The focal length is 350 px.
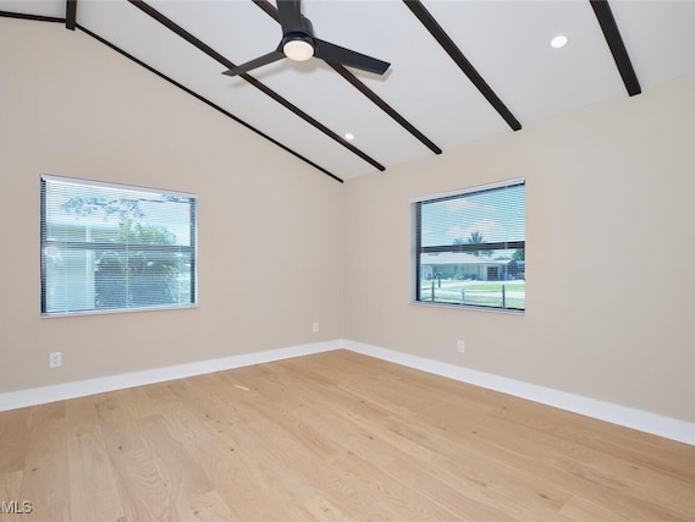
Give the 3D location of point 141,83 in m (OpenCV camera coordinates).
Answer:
(-2.06, -1.76, 3.47)

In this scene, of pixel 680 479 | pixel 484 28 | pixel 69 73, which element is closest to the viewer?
pixel 680 479

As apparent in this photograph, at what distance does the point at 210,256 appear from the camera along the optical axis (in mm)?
3867

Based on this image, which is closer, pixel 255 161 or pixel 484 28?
pixel 484 28

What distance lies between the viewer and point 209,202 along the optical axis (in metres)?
3.87

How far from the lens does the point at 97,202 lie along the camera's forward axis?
3.26 m

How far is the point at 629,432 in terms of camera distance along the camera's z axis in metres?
2.56

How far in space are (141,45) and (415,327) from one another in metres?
3.93

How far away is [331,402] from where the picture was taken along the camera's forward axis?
304 cm

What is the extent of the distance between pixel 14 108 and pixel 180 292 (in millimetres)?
2062

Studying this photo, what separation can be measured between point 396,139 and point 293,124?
1149mm

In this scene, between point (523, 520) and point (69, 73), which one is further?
point (69, 73)

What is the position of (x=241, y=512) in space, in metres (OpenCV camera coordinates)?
(-0.51, 1.21, 1.69)

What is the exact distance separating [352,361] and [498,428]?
202cm

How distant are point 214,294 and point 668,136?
413cm

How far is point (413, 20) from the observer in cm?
243

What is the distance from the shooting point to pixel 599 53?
2.38 metres

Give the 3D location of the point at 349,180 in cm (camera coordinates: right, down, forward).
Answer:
(3, -113, 496)

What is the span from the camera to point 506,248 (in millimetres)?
3426

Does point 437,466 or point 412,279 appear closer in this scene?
point 437,466

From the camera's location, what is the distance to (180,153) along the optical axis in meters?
3.69

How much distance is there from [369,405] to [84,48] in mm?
4081

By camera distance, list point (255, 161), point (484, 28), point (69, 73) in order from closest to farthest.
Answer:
1. point (484, 28)
2. point (69, 73)
3. point (255, 161)
